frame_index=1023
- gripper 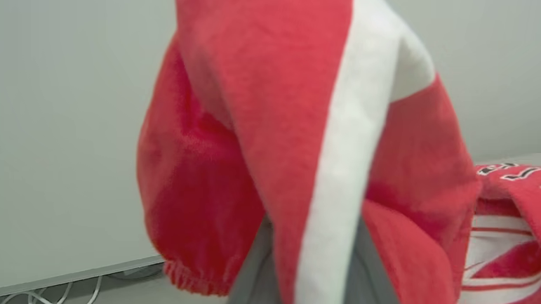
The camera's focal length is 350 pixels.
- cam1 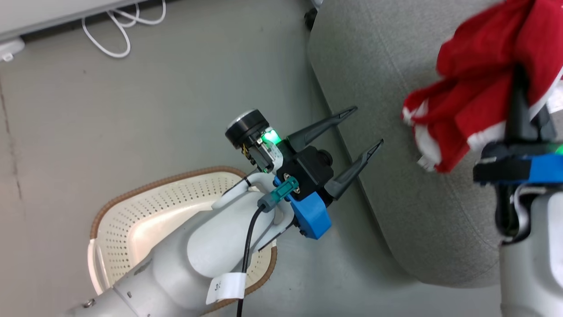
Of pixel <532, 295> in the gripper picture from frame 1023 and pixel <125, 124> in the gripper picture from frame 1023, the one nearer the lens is pixel <532, 295> in the gripper picture from frame 1023.
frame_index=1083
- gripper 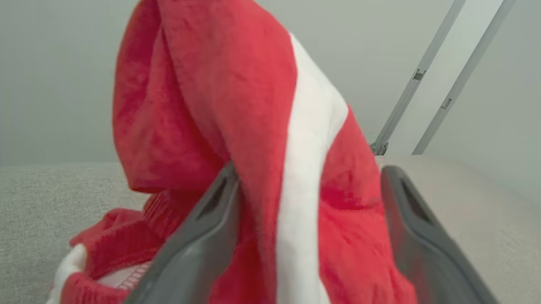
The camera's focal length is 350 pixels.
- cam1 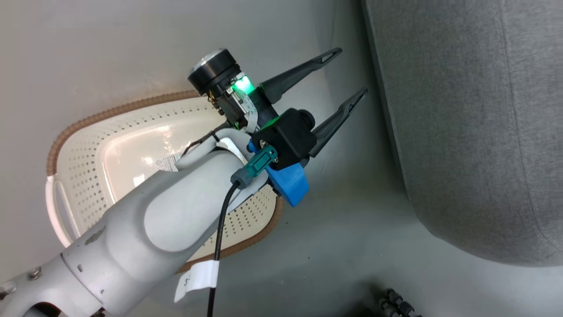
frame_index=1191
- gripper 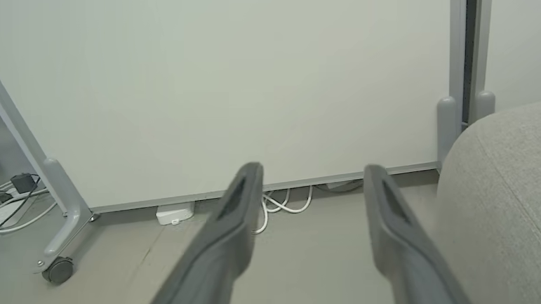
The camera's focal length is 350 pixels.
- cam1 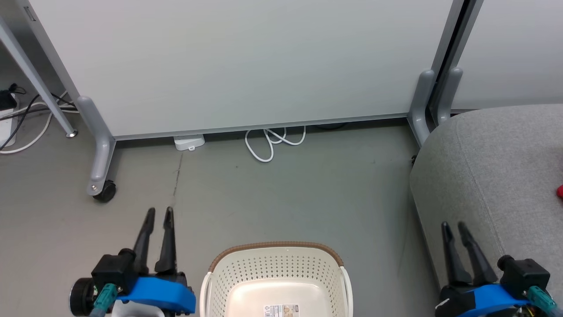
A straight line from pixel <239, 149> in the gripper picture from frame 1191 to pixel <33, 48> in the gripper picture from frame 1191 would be 473 mm long.
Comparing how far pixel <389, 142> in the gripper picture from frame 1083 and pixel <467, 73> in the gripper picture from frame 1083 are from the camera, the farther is pixel <389, 142> in the gripper picture from frame 1083.
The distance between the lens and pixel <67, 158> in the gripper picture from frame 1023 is 632 mm.
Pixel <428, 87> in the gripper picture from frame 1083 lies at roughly 1138 mm from the camera.
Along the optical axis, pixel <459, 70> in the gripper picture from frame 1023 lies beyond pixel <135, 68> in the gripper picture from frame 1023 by 142 mm.
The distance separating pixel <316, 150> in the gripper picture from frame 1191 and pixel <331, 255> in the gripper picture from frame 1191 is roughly 238 mm.
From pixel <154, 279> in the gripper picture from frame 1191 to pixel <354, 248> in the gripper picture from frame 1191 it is 453 mm.
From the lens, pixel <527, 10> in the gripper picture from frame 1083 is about 782 mm away.
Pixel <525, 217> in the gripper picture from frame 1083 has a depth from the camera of 565 mm.
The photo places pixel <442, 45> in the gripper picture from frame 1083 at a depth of 1067 mm.
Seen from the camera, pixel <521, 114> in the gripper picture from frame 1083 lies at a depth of 780 mm.
